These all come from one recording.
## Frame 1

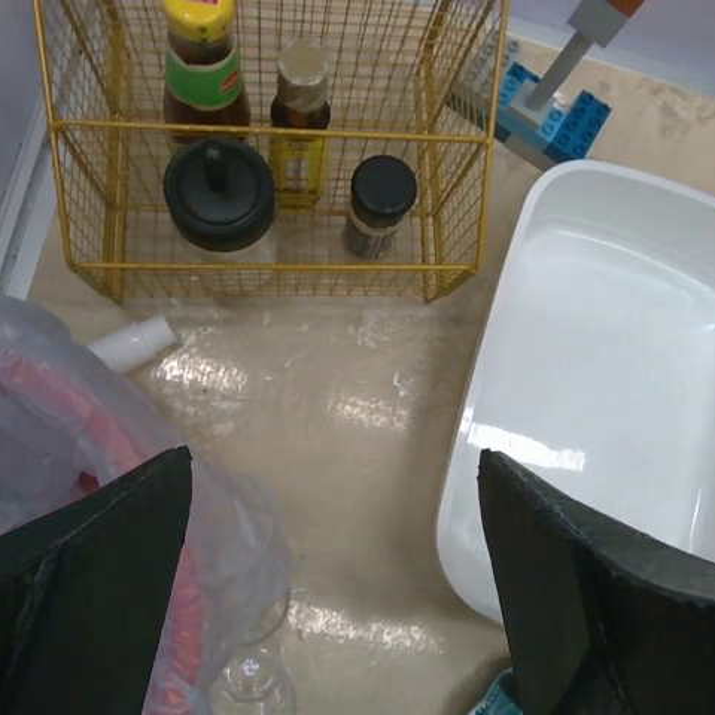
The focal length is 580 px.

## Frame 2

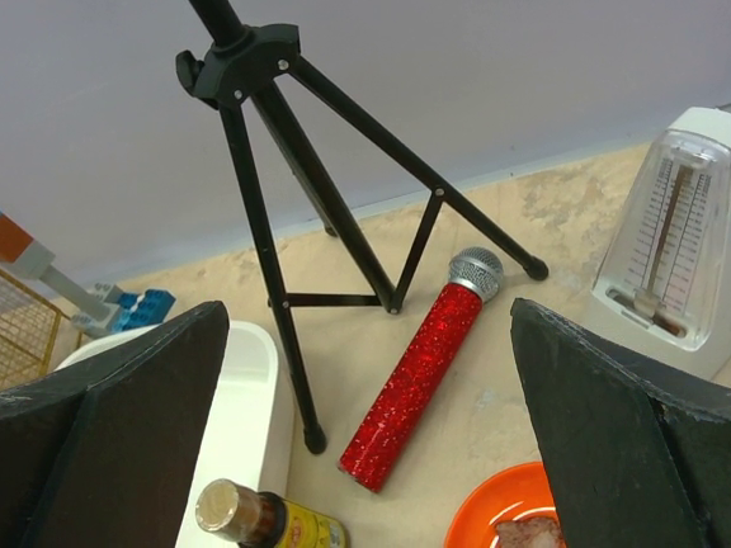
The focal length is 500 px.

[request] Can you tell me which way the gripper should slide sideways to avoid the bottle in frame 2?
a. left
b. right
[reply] b.
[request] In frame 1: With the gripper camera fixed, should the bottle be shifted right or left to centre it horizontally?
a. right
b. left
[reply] a.
